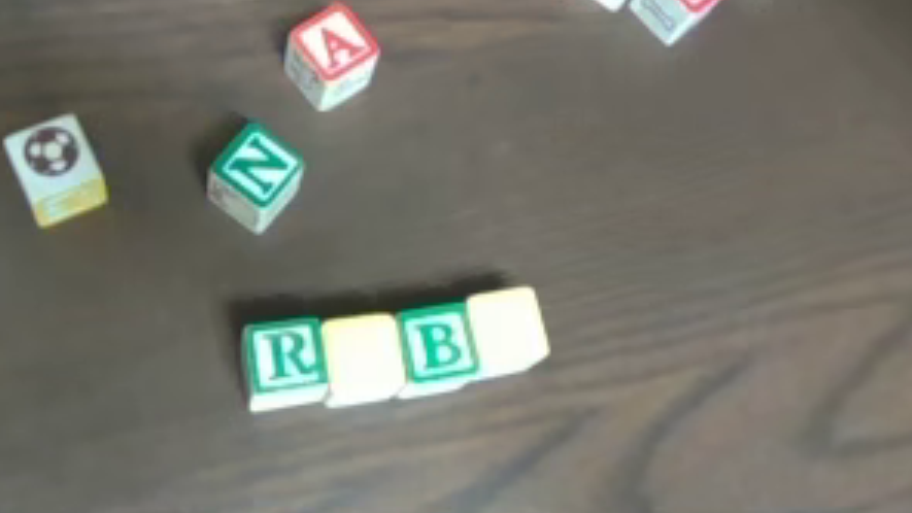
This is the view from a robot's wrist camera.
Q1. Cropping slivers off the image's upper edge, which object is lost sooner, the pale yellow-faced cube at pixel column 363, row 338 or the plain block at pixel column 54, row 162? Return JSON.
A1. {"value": "the plain block"}

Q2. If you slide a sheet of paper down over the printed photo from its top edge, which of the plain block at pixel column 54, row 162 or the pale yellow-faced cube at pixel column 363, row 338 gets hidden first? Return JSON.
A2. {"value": "the plain block"}

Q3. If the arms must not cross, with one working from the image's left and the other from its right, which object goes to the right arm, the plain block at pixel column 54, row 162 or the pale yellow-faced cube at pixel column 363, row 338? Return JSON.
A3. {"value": "the pale yellow-faced cube"}

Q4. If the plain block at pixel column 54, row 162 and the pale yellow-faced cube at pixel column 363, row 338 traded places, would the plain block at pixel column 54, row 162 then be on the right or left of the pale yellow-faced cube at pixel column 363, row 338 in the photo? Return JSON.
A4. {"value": "right"}

